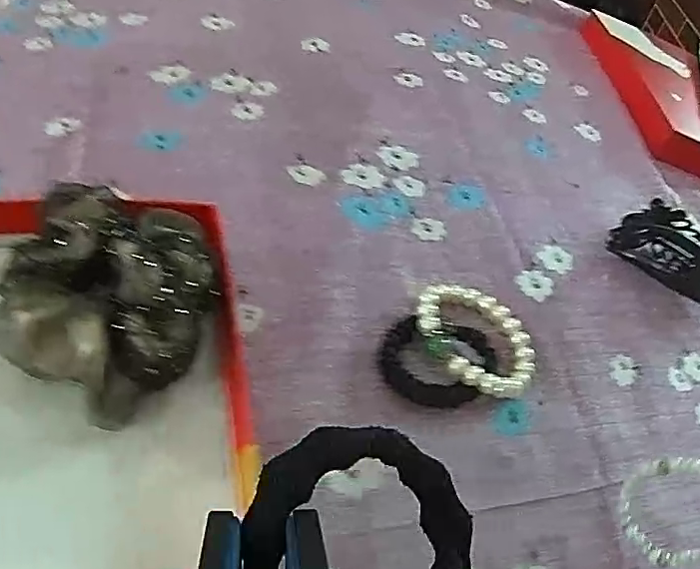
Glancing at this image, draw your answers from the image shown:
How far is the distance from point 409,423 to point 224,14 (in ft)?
1.219

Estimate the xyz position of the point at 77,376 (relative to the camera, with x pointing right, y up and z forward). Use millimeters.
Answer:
(-103, -34, 216)

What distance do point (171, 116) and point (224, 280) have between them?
160 mm

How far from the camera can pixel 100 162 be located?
0.329m

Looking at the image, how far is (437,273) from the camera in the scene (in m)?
0.338

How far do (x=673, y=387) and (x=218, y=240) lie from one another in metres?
0.278

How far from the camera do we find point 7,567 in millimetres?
180

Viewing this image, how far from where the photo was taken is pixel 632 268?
1.294 ft

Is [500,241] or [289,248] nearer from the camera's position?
[289,248]

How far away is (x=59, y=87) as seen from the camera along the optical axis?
1.197ft

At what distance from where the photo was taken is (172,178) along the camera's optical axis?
13.11 inches

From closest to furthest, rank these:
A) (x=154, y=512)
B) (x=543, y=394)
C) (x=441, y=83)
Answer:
(x=154, y=512) → (x=543, y=394) → (x=441, y=83)

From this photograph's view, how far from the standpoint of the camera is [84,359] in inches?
8.45

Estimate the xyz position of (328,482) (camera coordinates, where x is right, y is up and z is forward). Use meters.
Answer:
(-0.008, -0.082, 0.246)

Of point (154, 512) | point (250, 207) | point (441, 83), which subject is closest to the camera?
point (154, 512)

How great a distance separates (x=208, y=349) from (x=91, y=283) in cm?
6.2

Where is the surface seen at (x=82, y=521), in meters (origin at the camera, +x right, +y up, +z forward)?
(-0.099, -0.088, 0.202)

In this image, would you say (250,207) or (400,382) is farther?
(250,207)

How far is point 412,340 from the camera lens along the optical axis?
301 millimetres

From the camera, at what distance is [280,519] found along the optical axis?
113 mm

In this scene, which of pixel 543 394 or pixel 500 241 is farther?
pixel 500 241

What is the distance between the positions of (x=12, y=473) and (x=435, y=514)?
16.8 centimetres

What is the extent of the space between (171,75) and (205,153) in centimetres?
9.0
